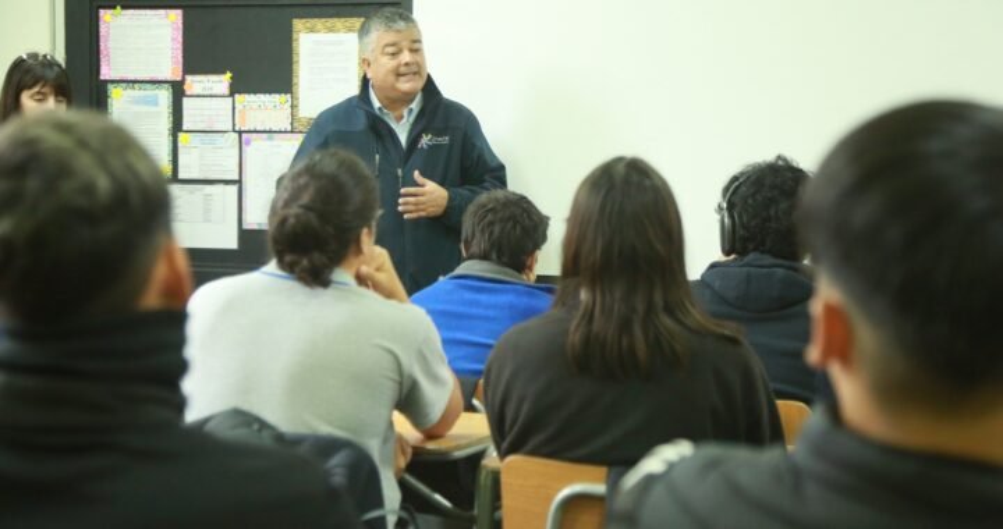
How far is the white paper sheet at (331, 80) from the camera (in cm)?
516.4
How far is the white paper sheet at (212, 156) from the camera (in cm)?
539.1
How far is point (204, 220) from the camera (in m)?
5.42
